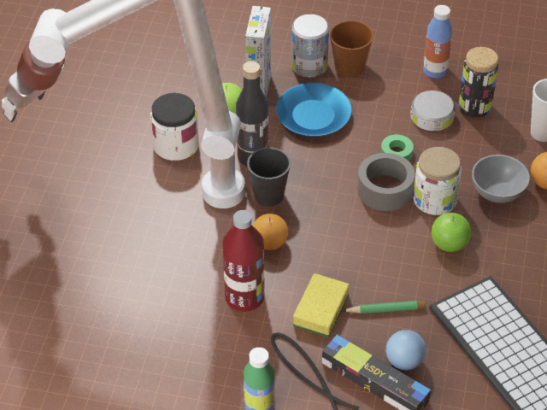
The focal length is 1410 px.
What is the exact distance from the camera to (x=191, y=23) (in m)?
2.296

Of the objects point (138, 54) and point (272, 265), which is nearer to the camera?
point (272, 265)

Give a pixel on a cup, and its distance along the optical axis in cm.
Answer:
(268,175), 262.8 cm

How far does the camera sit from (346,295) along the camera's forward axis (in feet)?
8.047

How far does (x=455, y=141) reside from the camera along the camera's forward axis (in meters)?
2.720

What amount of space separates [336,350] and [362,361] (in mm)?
49

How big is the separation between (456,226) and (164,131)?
22.49 inches

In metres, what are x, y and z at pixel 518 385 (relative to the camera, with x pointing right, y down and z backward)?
(0.404, 0.298, -2.325)

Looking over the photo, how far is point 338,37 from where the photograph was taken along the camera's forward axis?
9.301ft

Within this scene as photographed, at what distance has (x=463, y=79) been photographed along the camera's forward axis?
2712 millimetres

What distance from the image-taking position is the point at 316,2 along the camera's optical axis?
2.993 m

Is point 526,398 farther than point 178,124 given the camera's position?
No

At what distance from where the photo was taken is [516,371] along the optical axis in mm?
2343

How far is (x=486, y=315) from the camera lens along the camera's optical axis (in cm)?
242.1

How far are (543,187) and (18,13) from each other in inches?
45.63

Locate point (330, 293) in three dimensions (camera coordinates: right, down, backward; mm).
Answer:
(98, 153, -2436)

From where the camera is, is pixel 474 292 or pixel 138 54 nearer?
pixel 474 292

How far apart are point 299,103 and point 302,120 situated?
4.8 cm
